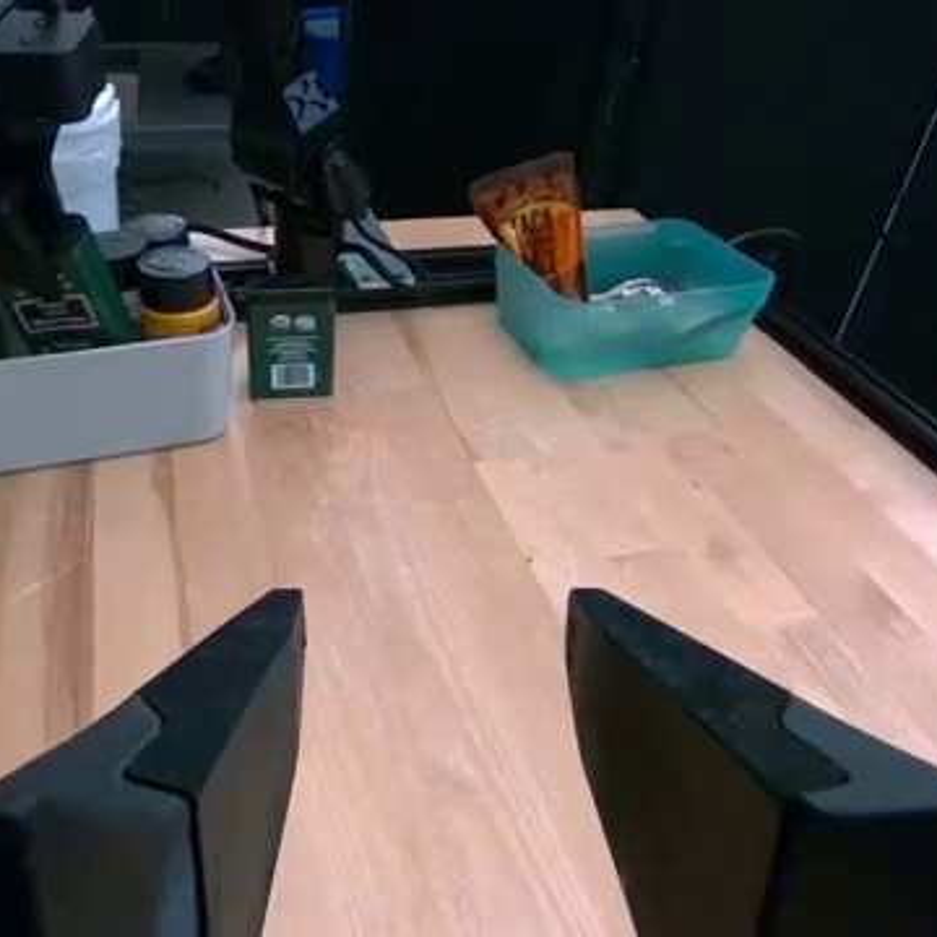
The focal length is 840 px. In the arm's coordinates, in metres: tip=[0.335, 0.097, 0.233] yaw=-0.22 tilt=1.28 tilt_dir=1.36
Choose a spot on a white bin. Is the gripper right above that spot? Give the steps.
White bin: pixel (66, 391)
Where the gripper would land: below the picture
Gap right in the picture ≈ -0.188 m
Gap up in the picture ≈ 0.346 m
Picture right, in the arm's axes = (cos(yaw), sin(yaw)) = (cos(-0.22), sin(-0.22)) = (0.976, -0.218)
Picture up, in the arm's axes = (-sin(yaw), cos(yaw)) = (0.218, 0.976)
Move = gap right * picture right + gap up * picture up = -0.188 * (0.976, -0.218) + 0.346 * (0.218, 0.976) = (-0.108, 0.379) m
New position = tip + move = (0.335, 0.097) + (-0.108, 0.379) = (0.227, 0.476) m
Distance to move = sqrt((-0.108)^2 + 0.379^2) = 0.394 m
Lined up (within 0.02 m)? 0.394 >= 0.02, so no
